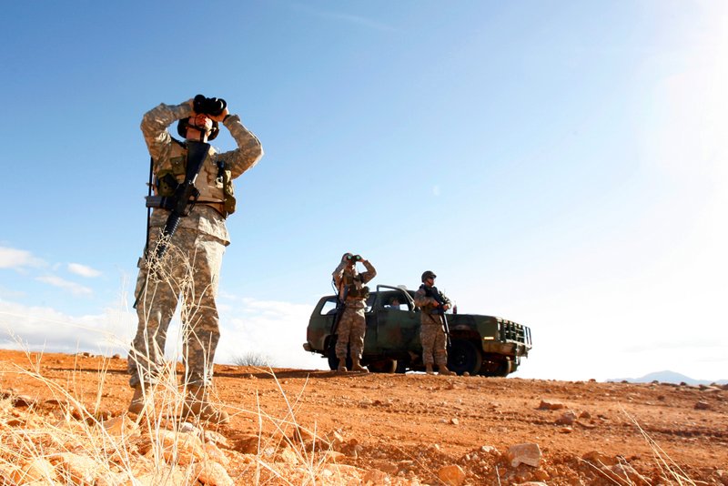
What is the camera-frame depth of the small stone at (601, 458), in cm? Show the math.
Edge pixels: (583, 454), (614, 464)
Actual size across the view ~ 17.6 cm
Apparent size = sqrt((614 - 583)**2 + (464 - 454)**2) = 33 px
Focal length ~ 550 px
Depth = focal length * actual size / apparent size = 550 * 17.6 / 33 = 293.3 cm
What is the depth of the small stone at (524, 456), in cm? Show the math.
Edge pixels: (506, 455), (542, 455)
Actual size across the view ~ 18.8 cm
Apparent size = 542 - 506 = 36 px
Depth = focal length * actual size / apparent size = 550 * 18.8 / 36 = 287.2 cm
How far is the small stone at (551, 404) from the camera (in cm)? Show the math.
Edge pixels: (538, 404), (565, 406)
Actual size across the view ~ 26.9 cm
Apparent size = sqrt((565 - 538)**2 + (406 - 404)**2) = 27 px
Depth = focal length * actual size / apparent size = 550 * 26.9 / 27 = 548.0 cm
